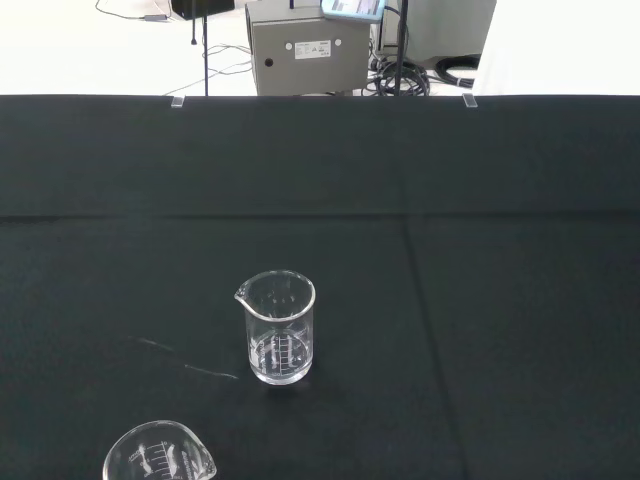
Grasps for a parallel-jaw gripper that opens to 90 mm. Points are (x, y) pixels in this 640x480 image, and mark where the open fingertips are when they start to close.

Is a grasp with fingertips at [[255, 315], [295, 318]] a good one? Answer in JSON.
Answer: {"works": false, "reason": "too_narrow"}

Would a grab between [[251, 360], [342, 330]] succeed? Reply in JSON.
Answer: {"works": false, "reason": "slips"}

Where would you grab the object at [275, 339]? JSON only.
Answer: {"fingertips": [[228, 318], [322, 313]]}

